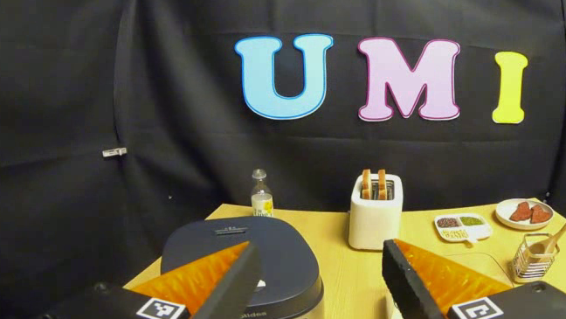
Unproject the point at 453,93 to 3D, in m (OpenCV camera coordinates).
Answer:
(0.543, -0.227, 0.746)

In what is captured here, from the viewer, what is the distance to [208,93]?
36.86 inches

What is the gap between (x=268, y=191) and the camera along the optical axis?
829 mm

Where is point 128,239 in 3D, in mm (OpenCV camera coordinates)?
(-630, 391, 970)

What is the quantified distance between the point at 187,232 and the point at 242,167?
52.7 cm

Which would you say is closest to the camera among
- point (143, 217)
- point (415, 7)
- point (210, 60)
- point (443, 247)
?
point (443, 247)

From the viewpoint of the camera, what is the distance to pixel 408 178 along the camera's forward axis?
85.6 cm

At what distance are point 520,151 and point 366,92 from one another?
61.8cm

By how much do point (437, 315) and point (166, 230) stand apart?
3.854 ft

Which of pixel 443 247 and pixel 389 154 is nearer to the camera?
pixel 443 247

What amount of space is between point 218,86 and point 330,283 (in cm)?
78.2

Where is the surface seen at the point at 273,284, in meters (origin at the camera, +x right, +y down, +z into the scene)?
(-0.017, 0.183, 0.326)

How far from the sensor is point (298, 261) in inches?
14.84

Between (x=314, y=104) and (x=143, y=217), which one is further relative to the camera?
(x=143, y=217)

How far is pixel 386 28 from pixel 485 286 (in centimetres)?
88.9

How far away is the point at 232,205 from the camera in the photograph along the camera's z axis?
99.0 centimetres

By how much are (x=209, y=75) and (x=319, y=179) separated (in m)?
0.565

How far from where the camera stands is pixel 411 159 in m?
0.839

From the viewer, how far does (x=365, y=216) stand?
618 millimetres

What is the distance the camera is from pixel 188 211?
107.0 cm

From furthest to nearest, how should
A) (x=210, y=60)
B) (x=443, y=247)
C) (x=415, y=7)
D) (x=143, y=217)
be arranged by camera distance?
(x=143, y=217) > (x=210, y=60) > (x=415, y=7) > (x=443, y=247)

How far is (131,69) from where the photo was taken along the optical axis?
939mm

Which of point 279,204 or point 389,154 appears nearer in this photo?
point 389,154
